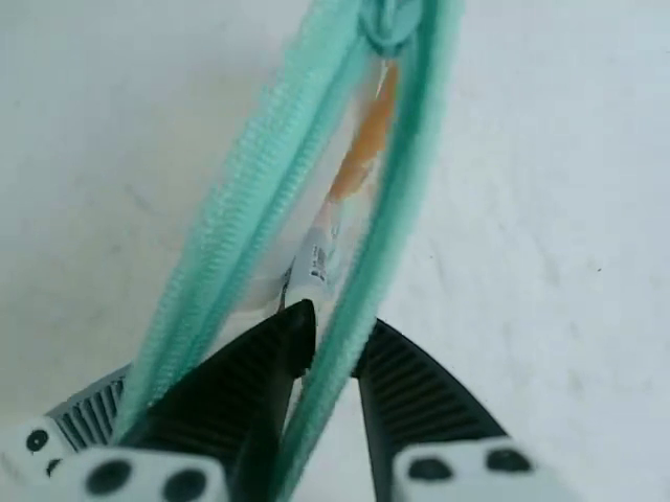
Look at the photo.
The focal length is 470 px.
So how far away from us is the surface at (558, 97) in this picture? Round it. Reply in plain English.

In this image, the depth of the surface at (558, 97) is roughly 29 centimetres.

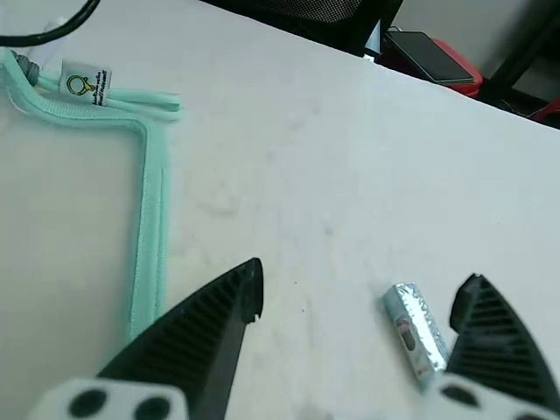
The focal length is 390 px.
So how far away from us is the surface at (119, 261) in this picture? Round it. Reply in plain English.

In this image, the depth of the surface at (119, 261) is roughly 21 centimetres.

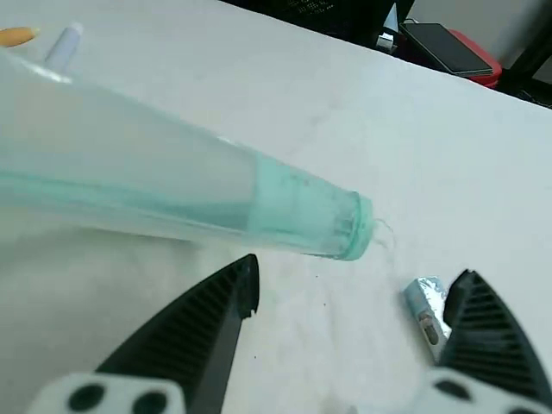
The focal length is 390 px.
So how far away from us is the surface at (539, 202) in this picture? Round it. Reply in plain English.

In this image, the depth of the surface at (539, 202) is roughly 32 centimetres.

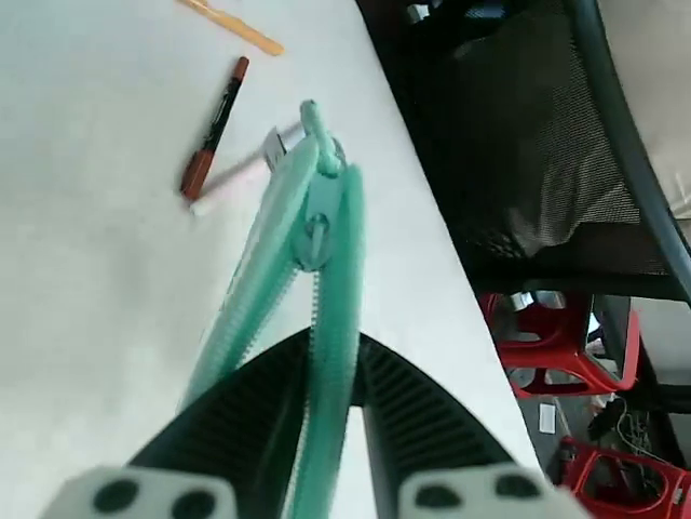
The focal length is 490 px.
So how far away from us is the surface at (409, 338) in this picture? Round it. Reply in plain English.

In this image, the depth of the surface at (409, 338) is roughly 47 centimetres.

